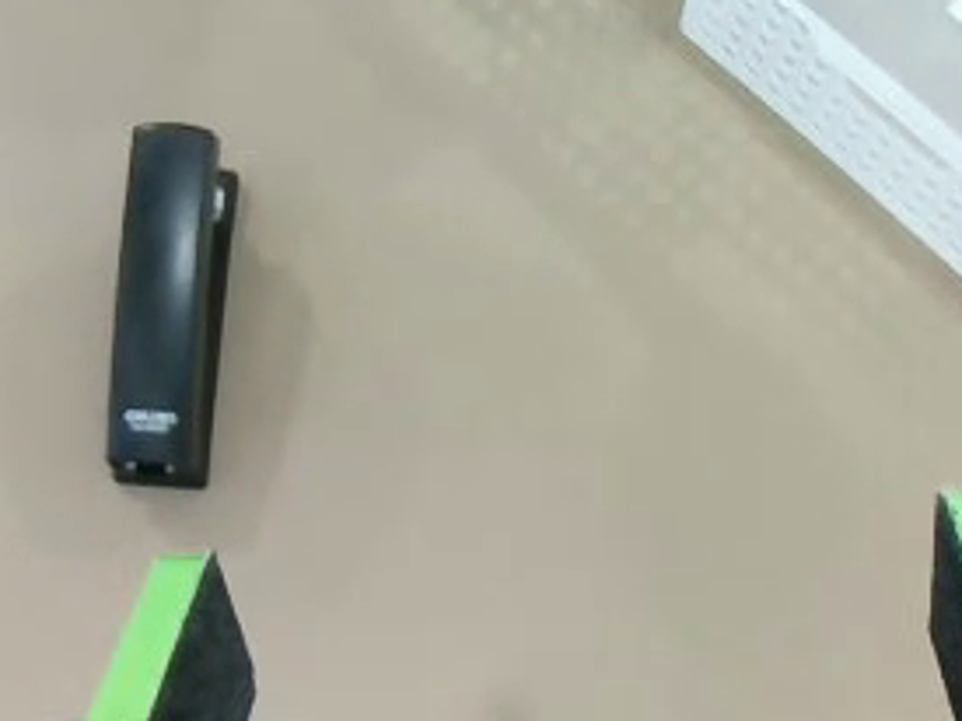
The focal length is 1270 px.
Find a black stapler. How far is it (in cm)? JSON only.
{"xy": [176, 253], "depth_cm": 40.1}
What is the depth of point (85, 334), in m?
0.440
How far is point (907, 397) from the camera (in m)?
0.461
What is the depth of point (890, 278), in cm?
48.2
